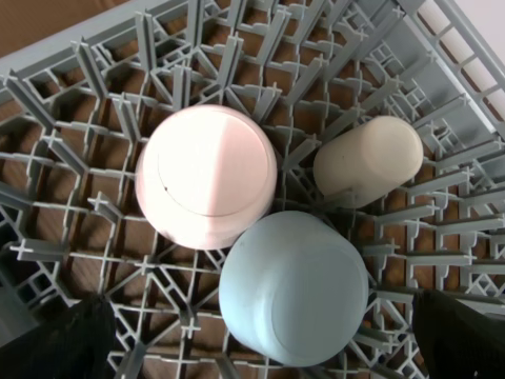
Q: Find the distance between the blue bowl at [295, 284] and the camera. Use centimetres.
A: ~23.5 cm.
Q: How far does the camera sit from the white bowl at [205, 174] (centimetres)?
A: ~24.8 cm.
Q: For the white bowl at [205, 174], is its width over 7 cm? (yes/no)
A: Yes.
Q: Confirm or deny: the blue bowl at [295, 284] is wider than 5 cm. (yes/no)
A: Yes.
